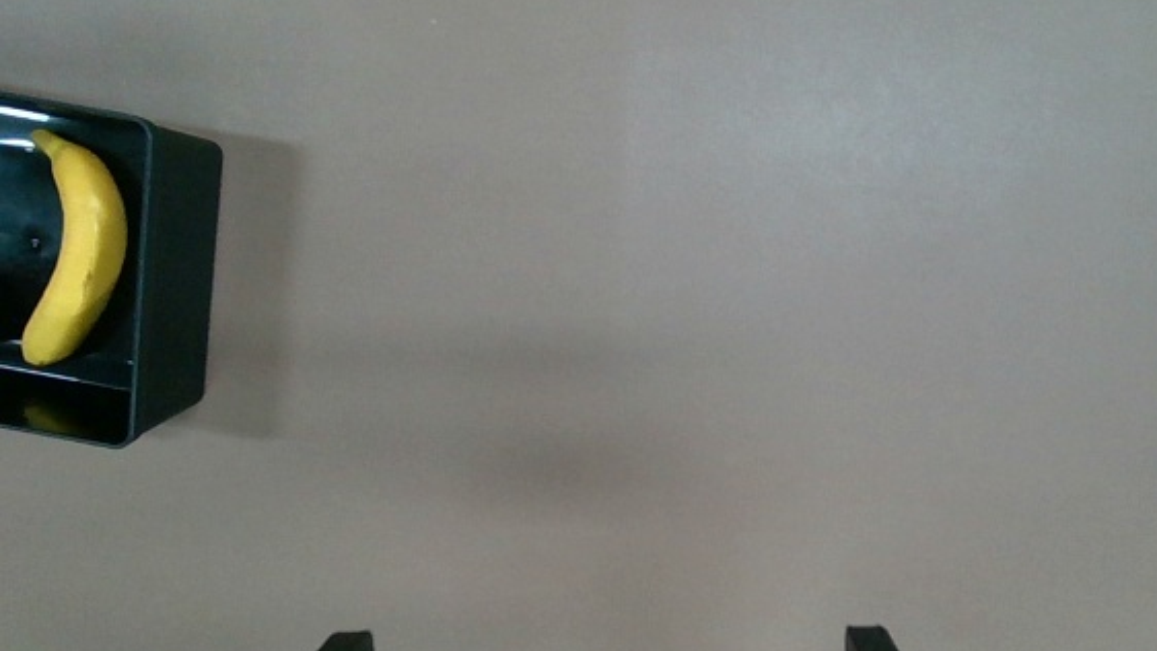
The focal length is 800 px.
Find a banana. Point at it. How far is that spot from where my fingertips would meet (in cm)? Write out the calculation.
Where the fingertips would meet: at (611, 641), depth ≈ 16.4 cm
Banana: at (93, 250), depth ≈ 60.0 cm
Forward = object depth − fingertip depth = 60.0 − 16.4 = 43.6 cm
Right of the fingertips ≈ -42.3 cm
Down from the fingertips ≈ -13.7 cm
Straight-line distance = √(forward² + right² + down²) = √(43.6² + (-42.3)² + (-13.7)²) = 62.3 cm
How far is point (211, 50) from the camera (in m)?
0.629
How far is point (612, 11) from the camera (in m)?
0.611
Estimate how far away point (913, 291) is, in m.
0.635
